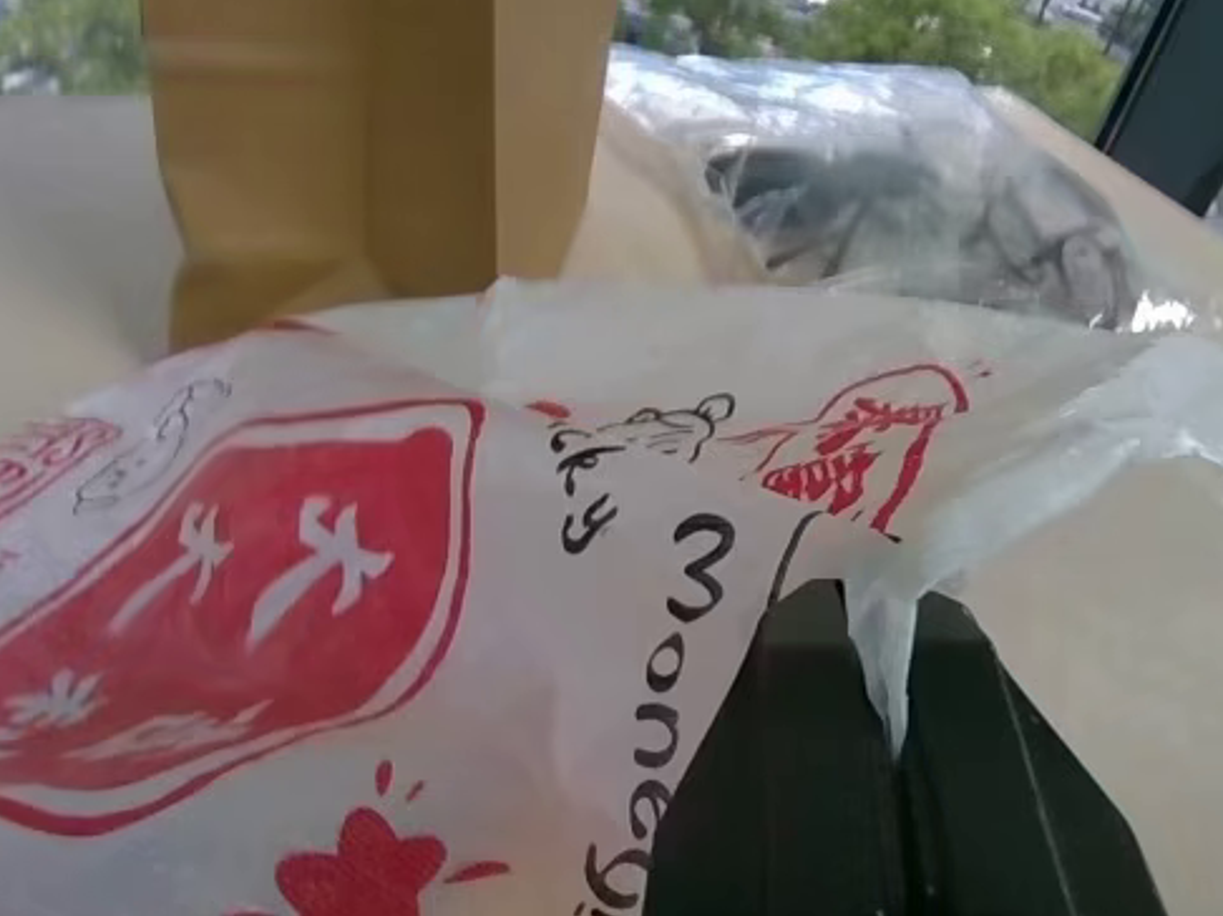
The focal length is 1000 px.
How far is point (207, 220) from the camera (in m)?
0.281
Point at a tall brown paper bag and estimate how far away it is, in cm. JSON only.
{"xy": [381, 99], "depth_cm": 25.4}
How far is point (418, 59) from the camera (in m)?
0.246
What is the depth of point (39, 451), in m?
0.177
